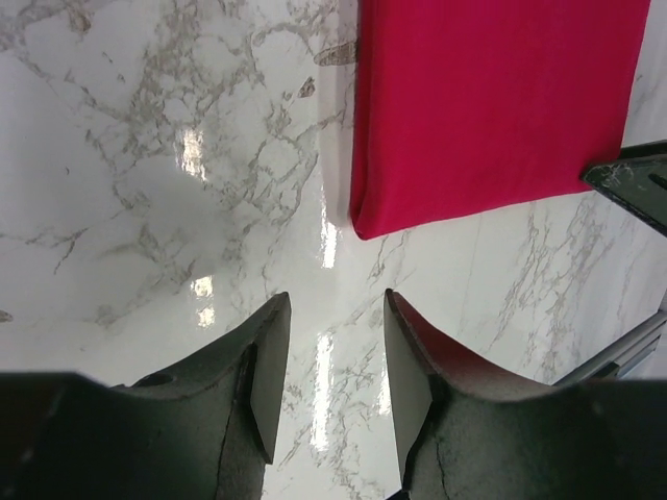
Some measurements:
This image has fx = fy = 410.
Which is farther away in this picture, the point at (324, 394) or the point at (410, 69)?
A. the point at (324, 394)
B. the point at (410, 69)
A
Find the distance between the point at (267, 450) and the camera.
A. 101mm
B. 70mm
A
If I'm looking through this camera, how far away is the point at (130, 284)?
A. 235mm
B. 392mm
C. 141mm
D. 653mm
C
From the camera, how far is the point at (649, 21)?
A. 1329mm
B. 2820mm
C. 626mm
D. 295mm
D
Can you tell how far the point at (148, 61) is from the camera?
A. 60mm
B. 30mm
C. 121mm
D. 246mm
C
